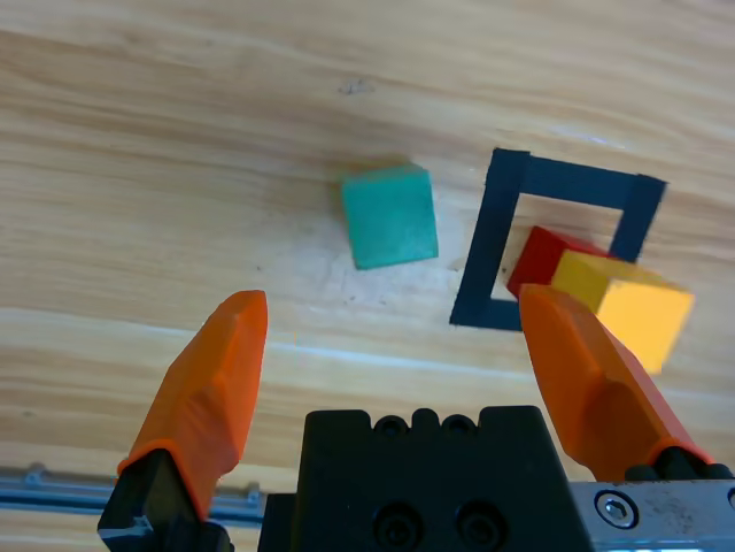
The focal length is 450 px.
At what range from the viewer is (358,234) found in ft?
0.671

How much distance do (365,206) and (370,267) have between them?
0.029m

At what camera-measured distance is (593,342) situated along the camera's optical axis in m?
0.104

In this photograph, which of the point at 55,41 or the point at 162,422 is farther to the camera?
the point at 55,41

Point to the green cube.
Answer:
(391, 217)

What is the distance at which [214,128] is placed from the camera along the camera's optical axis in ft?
0.731

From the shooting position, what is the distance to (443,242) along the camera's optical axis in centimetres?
25.1

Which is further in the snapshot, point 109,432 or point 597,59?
point 109,432

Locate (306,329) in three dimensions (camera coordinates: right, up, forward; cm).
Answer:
(-3.5, -2.9, 26.4)

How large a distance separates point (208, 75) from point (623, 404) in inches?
8.51

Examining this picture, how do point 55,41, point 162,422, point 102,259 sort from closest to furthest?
point 162,422, point 55,41, point 102,259

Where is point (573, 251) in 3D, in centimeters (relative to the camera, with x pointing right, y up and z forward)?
(9.9, 1.3, 21.5)

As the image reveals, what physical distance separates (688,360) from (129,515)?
1.084 ft

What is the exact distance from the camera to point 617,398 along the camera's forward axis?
9.4 cm

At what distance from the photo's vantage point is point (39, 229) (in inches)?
9.18

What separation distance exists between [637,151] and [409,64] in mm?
132

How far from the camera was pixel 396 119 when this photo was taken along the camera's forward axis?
0.228m

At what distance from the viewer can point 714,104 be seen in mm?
236
